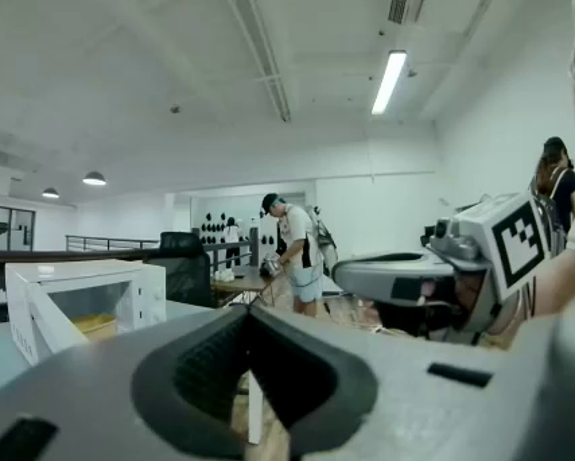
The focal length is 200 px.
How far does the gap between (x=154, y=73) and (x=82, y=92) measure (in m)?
1.386

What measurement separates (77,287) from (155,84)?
11.294ft

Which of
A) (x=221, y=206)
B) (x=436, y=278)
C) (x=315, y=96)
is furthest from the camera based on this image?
(x=221, y=206)

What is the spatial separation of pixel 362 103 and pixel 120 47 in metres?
4.043

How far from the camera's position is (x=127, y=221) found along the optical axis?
4.274 metres

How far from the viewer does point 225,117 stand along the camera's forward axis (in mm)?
3499

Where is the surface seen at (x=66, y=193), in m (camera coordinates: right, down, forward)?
(-5.932, -0.838, 3.525)

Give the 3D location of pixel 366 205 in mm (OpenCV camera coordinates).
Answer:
(1480, -439, 3715)

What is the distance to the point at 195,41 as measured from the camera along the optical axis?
170.0cm

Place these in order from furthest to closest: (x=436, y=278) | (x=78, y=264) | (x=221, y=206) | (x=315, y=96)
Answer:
(x=221, y=206)
(x=315, y=96)
(x=78, y=264)
(x=436, y=278)

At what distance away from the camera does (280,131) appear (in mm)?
3755

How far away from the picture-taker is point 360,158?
3.673 metres

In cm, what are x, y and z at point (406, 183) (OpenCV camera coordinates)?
(227.8, -82.8, 363.6)

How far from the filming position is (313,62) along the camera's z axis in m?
2.342

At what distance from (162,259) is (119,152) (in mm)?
4726

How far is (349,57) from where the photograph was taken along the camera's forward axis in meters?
2.240

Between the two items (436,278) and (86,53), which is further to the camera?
(86,53)

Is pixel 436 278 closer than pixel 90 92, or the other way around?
pixel 436 278

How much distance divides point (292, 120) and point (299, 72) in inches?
50.26

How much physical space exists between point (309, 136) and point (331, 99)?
82.8cm

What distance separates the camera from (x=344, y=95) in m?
3.118

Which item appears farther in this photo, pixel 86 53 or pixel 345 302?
pixel 345 302

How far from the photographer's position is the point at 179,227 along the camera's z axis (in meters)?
4.657
